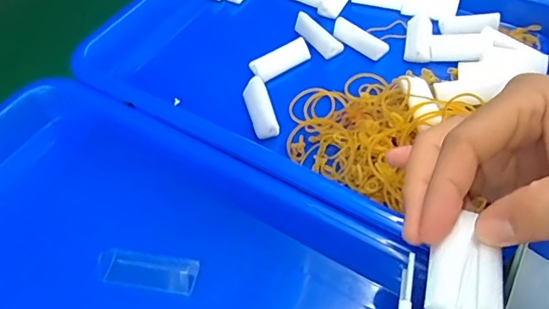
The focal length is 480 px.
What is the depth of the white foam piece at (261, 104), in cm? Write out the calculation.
Opposite edges: (250, 79), (270, 139)
Physical span ≈ 4.4 cm
Span in the image = √((270 - 250)² + (139 - 79)²) = 63 px
Depth = focal length × physical span / span in the image = 480 × 4.4 / 63 = 33.5 cm
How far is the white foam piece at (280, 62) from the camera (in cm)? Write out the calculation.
Opposite edges: (252, 73), (307, 45)
Physical span ≈ 4.7 cm
Span in the image = √((307 - 252)² + (73 - 45)²) = 62 px
Depth = focal length × physical span / span in the image = 480 × 4.7 / 62 = 36.4 cm
